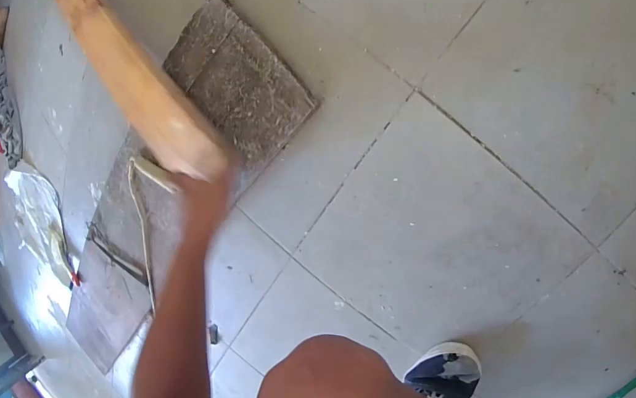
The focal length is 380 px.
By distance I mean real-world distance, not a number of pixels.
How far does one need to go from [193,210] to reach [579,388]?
0.599 metres

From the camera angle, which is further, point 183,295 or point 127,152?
point 127,152

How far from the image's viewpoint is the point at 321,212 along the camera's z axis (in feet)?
1.682

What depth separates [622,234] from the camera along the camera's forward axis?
1.132 feet

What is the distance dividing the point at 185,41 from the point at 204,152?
174 millimetres

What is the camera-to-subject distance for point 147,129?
52.1 cm

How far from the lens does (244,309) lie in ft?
2.134

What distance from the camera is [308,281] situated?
1.854ft

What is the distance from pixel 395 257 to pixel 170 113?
1.181 ft

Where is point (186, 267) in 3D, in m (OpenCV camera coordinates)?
(-0.133, 0.068, 0.361)

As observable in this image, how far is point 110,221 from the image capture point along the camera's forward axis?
72.4 cm

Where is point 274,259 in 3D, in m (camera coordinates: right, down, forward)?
(-0.069, 0.092, 0.578)

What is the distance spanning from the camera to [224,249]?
624 millimetres

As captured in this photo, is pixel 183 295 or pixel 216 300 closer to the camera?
pixel 183 295

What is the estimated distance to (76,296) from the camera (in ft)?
3.149

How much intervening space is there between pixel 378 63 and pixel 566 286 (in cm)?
36.7

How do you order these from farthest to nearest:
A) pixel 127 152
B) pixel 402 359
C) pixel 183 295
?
pixel 127 152 → pixel 402 359 → pixel 183 295

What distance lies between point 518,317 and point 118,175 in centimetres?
72.0

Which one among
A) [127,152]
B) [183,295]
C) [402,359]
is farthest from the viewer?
[127,152]

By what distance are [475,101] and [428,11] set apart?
0.118 m

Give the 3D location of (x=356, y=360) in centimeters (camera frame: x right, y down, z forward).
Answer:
(2.1, 10.6, 23.4)

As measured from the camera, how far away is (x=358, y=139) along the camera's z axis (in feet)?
1.502
